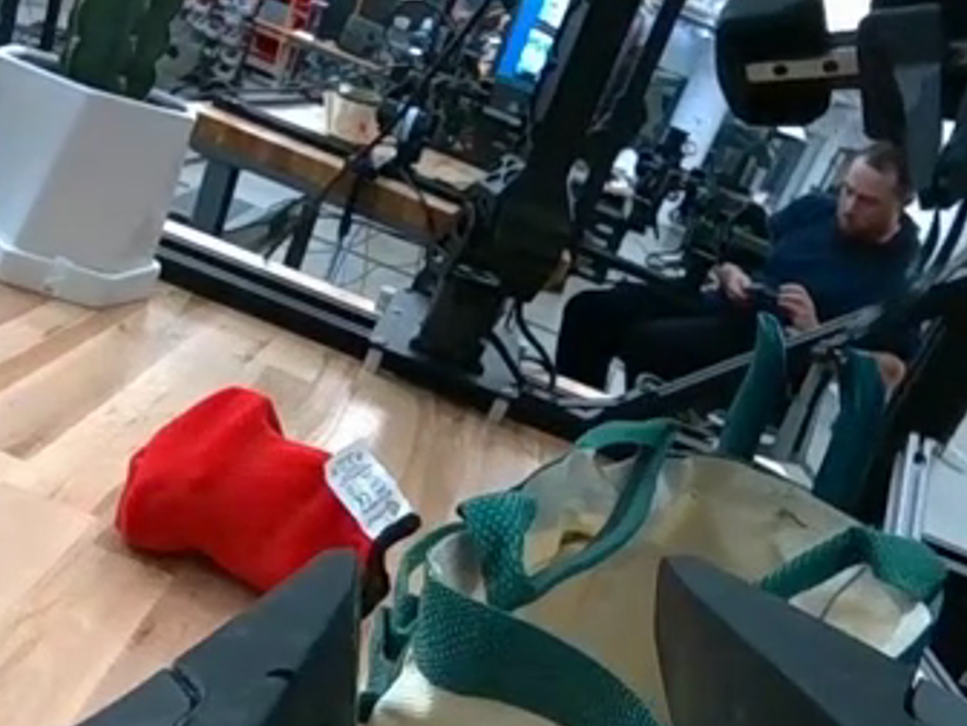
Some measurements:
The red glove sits 0.30 meters from the gripper's fingertips.
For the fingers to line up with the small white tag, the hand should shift 0.04 meters left.
